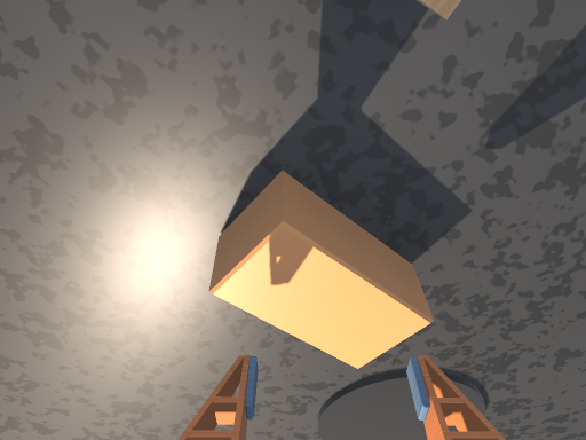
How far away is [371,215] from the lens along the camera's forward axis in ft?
0.48

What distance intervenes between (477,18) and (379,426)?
21.5 cm

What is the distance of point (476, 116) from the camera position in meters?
0.12

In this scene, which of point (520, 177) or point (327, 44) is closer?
point (327, 44)

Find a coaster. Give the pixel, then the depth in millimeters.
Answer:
(381, 409), 224 millimeters

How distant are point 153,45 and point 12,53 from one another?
0.127 feet

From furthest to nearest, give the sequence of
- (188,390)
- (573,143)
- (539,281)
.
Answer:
(188,390)
(539,281)
(573,143)

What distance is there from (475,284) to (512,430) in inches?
5.62

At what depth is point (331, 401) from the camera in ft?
0.72

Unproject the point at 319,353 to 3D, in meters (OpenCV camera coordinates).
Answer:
(0.013, 0.065, 0.197)

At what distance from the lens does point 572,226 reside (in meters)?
0.15

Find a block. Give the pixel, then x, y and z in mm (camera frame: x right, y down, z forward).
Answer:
(317, 275), at (7, 17, 124)

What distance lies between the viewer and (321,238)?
0.12 metres

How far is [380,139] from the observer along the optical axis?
0.424ft

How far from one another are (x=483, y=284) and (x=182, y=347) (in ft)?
0.45

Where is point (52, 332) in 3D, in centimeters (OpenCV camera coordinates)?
(-10.8, 5.1, 18.2)

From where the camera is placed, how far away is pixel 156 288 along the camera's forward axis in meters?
0.17

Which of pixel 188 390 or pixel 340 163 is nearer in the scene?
pixel 340 163

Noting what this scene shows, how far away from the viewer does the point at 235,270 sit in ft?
0.40
